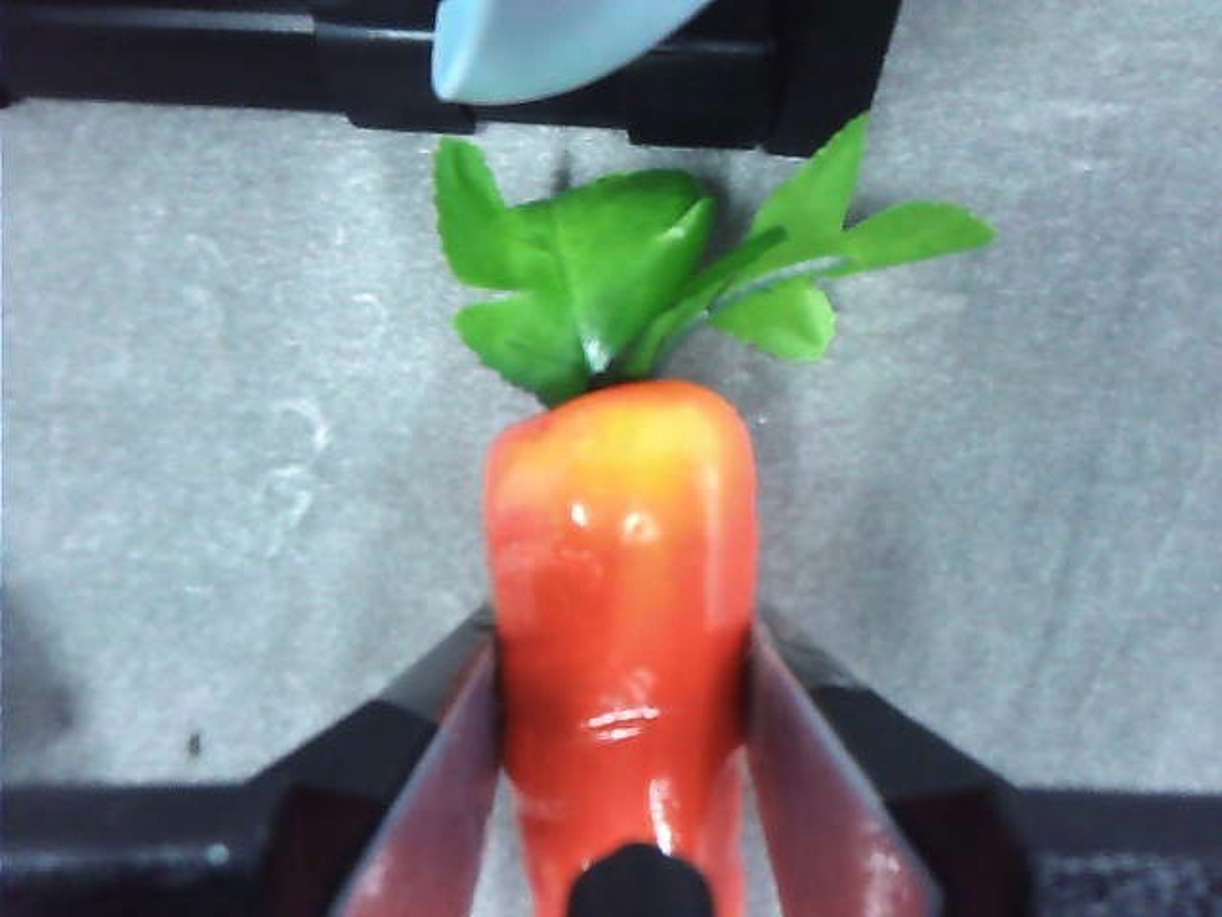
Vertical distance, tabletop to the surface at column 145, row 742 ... 0.0 cm
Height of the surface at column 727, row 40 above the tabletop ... 2.3 cm
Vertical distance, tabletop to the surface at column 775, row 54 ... 2.2 cm
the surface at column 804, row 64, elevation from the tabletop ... 2.2 cm
